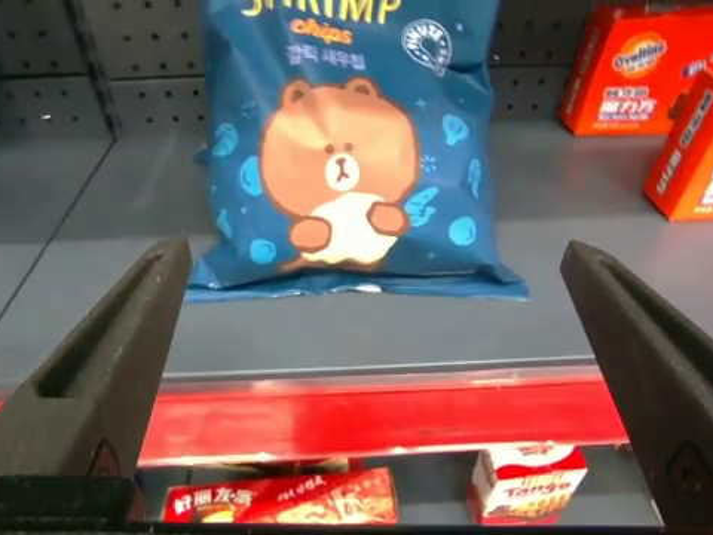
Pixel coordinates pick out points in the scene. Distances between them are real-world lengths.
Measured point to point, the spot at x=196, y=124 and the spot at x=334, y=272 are 9.8 inches apart.
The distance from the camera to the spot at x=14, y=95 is 16.3 inches.
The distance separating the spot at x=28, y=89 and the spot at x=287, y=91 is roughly 12.1 inches.
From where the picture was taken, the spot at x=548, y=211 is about 14.2 inches away.
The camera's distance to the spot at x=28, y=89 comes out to 16.1 inches.
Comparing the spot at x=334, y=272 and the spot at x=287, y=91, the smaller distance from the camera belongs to the spot at x=287, y=91.
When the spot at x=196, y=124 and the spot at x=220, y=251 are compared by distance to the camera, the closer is the spot at x=220, y=251.
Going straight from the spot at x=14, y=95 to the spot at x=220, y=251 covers 11.6 inches.
